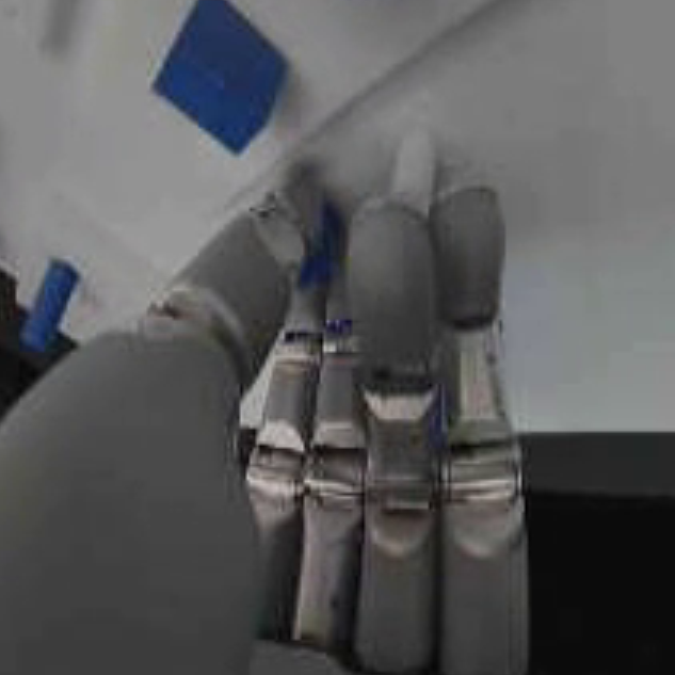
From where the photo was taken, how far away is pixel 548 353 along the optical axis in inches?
6.21

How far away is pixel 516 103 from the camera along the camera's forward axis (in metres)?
0.090

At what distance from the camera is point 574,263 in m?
0.121

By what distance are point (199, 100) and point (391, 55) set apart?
3.7 centimetres

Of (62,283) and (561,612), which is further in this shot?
(561,612)

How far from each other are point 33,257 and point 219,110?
8.11 inches

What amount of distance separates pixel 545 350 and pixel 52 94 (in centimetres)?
18.3

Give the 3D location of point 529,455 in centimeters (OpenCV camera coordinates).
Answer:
(11.8, 5.3, 25.3)

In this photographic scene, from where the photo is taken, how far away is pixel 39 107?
0.116 metres

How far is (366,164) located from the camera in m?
0.115

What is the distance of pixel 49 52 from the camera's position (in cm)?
9.7

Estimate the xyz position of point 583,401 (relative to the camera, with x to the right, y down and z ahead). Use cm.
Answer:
(10.4, 1.9, 17.3)

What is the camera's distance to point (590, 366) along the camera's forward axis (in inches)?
6.08

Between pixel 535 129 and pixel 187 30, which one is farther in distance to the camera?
pixel 535 129

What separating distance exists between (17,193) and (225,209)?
0.116 metres

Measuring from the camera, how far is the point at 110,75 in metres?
0.100

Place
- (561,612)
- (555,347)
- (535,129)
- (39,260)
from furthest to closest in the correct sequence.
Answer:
1. (561,612)
2. (39,260)
3. (555,347)
4. (535,129)

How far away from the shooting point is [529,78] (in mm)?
84

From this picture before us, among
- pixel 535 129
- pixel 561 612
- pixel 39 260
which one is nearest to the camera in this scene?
pixel 535 129

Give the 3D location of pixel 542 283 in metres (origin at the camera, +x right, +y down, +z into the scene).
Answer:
(0.064, -0.014, 0.131)

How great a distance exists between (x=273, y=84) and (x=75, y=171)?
4.17 inches

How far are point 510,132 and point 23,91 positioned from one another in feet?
0.472

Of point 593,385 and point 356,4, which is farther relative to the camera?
point 593,385
